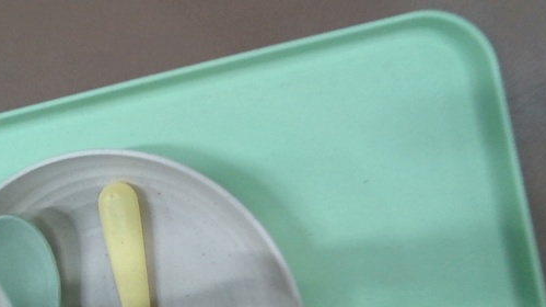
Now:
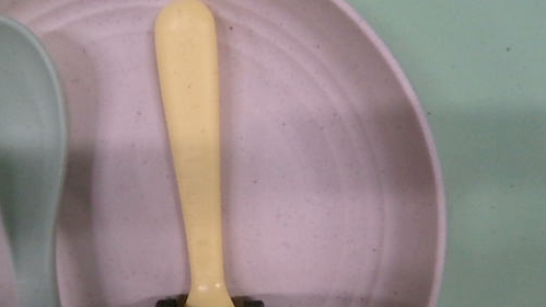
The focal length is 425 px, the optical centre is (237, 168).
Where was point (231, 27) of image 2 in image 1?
[159, 193]
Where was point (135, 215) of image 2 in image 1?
out of view
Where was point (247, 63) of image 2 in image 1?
[172, 215]
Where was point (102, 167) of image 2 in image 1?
[85, 292]
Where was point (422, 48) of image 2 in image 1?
[296, 193]
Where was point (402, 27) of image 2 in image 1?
[279, 179]
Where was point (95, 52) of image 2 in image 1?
[74, 217]
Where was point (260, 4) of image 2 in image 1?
[175, 179]
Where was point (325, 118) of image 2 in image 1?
[229, 249]
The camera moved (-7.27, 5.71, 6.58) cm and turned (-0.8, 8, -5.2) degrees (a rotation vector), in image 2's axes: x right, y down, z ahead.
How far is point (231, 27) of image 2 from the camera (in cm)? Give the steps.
In image 1: (159, 193)
Lens distortion: small
Without the rotation = (159, 193) rotated by (0.8, -8, 5.2) degrees = (94, 178)
Shift in y = 178 − 27 = 151 px
Pixels from centre = 178 − 168 = 10 px
Depth = (focal length × move down − pixels from centre × move ahead) ÷ shift = (425 × 5.71 − 10 × 6.58) ÷ 151 = (2426.75 − 65.8) ÷ 151 = 2360.95 ÷ 151 = 15.6 cm
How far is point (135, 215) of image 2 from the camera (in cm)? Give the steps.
In image 1: out of view, so can't triangulate
Depth by eye ≈ 15.8 cm
